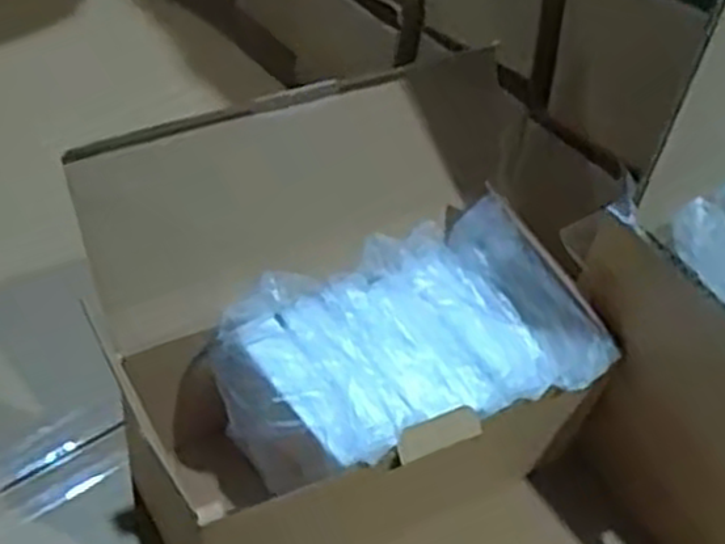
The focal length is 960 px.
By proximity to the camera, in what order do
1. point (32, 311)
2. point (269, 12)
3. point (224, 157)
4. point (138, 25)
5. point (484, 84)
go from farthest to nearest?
point (269, 12)
point (138, 25)
point (32, 311)
point (484, 84)
point (224, 157)

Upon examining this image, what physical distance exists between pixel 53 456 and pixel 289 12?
1.559 ft

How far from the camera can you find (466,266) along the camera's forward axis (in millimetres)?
471

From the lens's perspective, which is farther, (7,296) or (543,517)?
(7,296)

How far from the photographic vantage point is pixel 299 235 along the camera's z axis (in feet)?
1.65

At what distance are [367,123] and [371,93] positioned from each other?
20mm

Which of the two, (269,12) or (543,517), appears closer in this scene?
(543,517)

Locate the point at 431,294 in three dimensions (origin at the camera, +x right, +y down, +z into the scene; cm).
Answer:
(3.2, 1.1, 44.8)

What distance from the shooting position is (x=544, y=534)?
48.2 cm

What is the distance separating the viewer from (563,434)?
19.44 inches

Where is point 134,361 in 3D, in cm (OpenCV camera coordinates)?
(-11.0, 4.3, 45.5)

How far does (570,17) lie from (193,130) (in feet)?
0.71

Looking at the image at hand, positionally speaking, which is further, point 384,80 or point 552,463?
point 552,463

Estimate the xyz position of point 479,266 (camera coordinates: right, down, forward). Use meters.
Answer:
(0.056, -0.002, 0.470)

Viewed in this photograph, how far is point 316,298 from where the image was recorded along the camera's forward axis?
0.44 meters

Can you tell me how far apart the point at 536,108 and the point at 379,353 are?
203mm

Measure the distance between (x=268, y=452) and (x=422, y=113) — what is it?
18.5cm

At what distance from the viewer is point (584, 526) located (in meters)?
0.49

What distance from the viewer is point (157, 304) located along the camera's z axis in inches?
16.25

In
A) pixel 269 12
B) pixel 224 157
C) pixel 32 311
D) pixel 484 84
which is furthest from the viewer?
pixel 269 12

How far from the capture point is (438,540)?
473 millimetres

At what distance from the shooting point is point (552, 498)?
49.8cm

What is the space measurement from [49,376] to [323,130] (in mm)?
204
